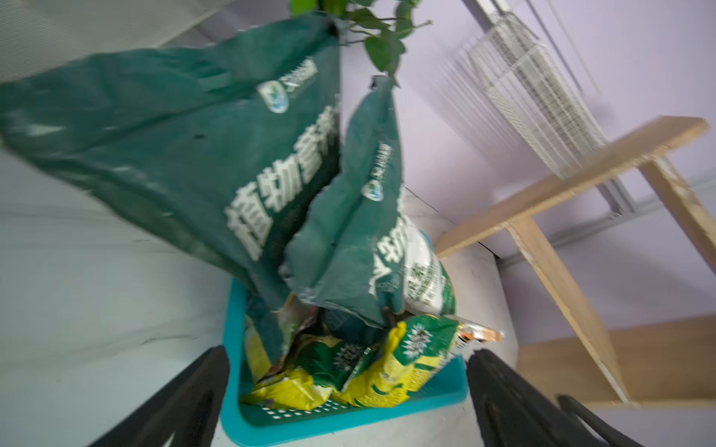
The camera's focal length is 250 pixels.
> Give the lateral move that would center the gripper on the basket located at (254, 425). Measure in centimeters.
About 7.7 cm to the left.
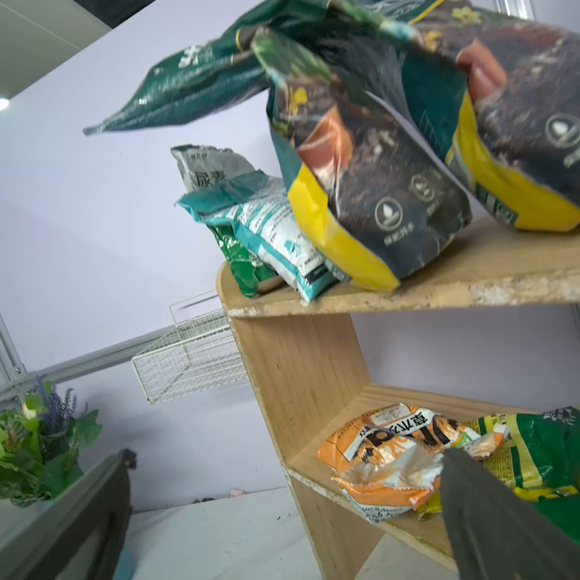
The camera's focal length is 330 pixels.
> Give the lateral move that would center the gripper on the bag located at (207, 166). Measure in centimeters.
About 9.8 cm to the left.
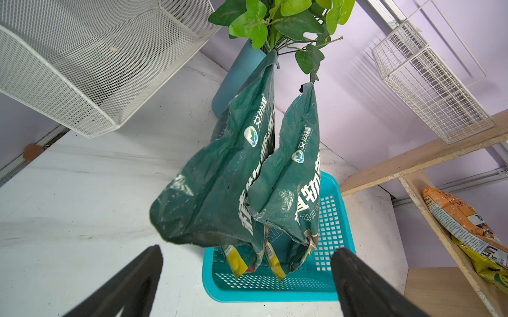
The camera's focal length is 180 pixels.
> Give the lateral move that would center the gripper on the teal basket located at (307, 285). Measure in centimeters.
About 10.8 cm to the right.
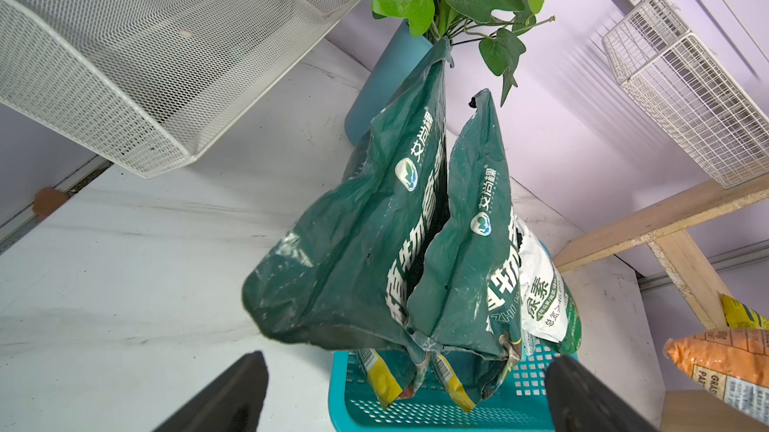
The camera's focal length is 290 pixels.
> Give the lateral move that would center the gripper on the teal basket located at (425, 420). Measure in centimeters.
About 1.3 cm to the right.
